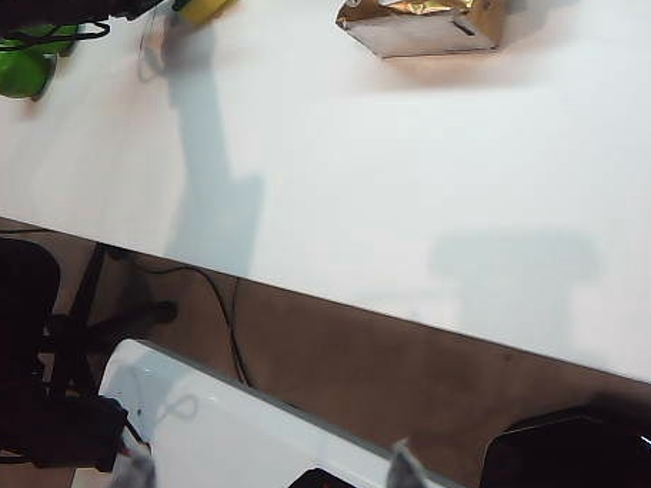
fingertips → the tissue pack at (431, 24) (centimetres): 34.0
